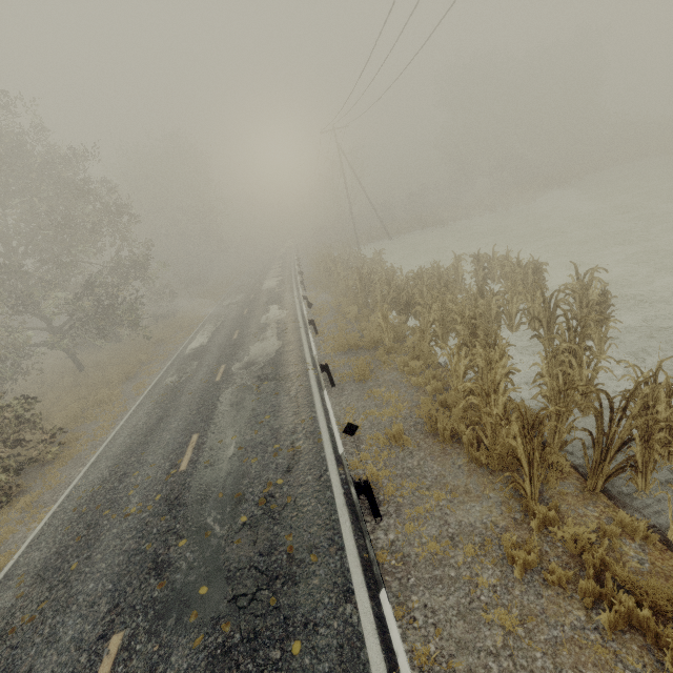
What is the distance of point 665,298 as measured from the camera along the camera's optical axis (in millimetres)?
10445

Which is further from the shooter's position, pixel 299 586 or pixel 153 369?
pixel 153 369

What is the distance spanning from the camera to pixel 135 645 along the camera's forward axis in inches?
188

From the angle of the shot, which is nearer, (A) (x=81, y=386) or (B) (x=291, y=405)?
(B) (x=291, y=405)

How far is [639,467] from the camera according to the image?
4.99 m

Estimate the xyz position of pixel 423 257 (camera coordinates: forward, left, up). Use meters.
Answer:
(26.62, -6.86, 6.28)

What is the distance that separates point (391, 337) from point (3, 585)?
11.0 m

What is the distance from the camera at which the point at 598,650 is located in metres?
3.55

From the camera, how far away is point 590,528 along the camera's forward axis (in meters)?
4.28

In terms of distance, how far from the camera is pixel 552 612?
157 inches

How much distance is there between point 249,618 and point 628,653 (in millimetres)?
4452

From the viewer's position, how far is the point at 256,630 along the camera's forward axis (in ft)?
14.9

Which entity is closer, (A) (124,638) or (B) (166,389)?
(A) (124,638)

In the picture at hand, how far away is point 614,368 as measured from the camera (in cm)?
807

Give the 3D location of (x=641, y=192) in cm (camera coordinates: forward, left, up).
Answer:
(2381, -2162, 1016)

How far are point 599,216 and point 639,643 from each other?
2515 centimetres

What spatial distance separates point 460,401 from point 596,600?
382 centimetres

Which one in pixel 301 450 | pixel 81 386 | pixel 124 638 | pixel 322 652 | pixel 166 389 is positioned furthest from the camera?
pixel 81 386

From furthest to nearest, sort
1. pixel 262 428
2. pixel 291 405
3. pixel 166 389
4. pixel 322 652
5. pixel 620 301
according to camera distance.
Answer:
pixel 166 389
pixel 620 301
pixel 291 405
pixel 262 428
pixel 322 652

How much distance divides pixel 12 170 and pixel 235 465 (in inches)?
765
